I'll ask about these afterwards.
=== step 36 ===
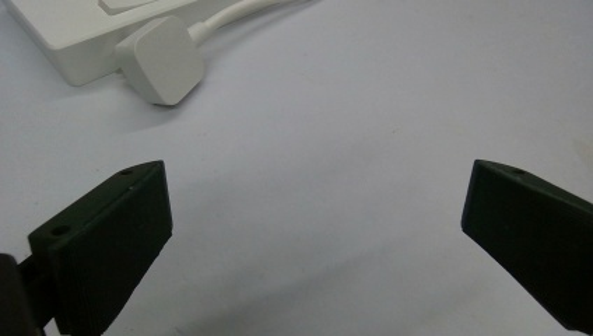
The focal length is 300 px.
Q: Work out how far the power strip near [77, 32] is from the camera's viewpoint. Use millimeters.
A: Somewhere near 151 mm.
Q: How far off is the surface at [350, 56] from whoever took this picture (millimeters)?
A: Around 206 mm.
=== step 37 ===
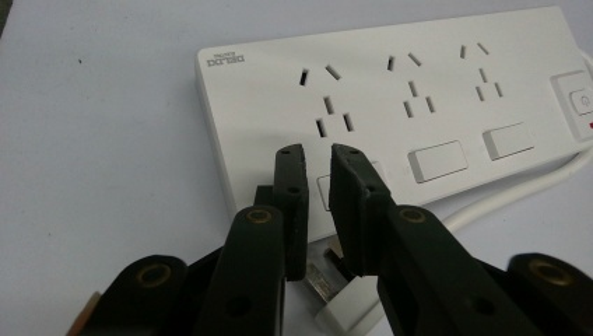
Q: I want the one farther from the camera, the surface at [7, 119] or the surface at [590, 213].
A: The farther one is the surface at [590, 213].
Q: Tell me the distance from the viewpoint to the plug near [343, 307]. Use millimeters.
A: Approximately 106 mm.
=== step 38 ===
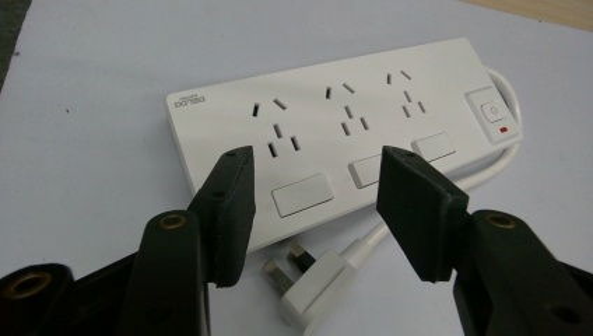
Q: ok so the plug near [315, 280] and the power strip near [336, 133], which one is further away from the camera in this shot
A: The power strip lies farther out.
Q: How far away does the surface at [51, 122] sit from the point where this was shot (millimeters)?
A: The camera is 153 mm from the surface at [51, 122].
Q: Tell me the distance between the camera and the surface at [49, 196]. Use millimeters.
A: The depth is 143 mm.
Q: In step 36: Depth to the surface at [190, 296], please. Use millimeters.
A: Estimated at 118 mm.
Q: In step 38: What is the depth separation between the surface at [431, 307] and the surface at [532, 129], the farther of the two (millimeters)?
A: 65 mm farther.
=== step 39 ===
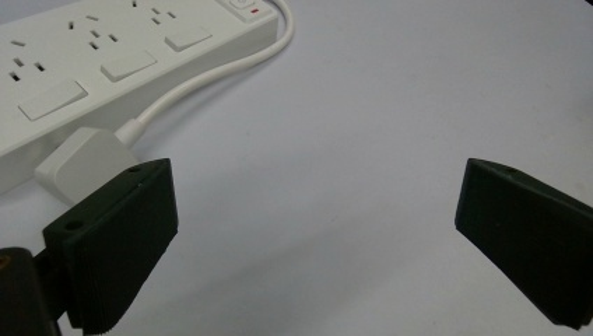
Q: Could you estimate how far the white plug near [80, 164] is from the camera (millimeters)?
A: The white plug near [80, 164] sits about 137 mm away.
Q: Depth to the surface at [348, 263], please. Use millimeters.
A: That's 172 mm.
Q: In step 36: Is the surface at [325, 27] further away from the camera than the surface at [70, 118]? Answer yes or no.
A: Yes.
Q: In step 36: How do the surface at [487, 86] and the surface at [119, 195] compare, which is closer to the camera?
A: The surface at [119, 195] is in front.
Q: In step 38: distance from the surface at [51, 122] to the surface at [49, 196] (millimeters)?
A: About 39 mm.
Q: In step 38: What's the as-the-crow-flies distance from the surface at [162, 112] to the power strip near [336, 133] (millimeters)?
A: Roughly 97 mm.
